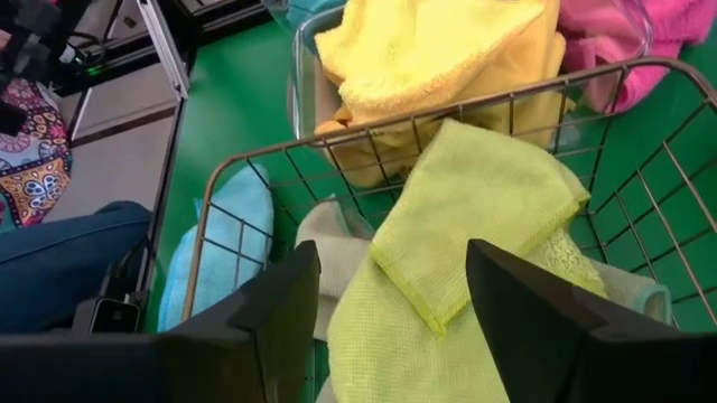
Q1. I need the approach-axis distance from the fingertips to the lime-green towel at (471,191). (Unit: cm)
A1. 9.9cm.

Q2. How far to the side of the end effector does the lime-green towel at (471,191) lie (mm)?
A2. Right by 54mm.

